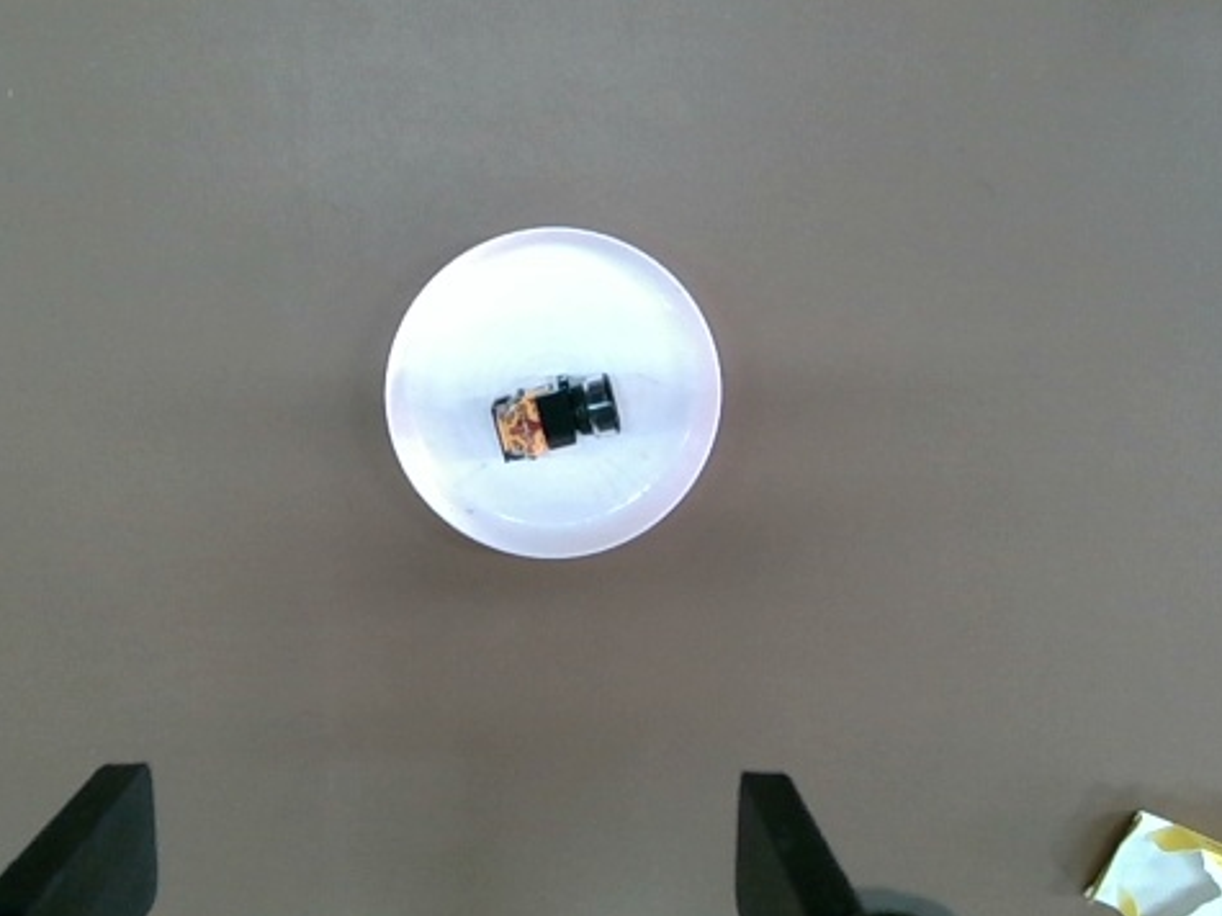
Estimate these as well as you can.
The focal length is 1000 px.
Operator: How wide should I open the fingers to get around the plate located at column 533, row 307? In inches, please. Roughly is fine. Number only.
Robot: 7
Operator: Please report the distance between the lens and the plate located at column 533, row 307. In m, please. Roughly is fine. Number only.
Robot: 0.56
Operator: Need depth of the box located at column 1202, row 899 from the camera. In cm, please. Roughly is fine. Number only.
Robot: 62
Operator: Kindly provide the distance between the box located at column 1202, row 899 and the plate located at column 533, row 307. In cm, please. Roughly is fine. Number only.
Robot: 56
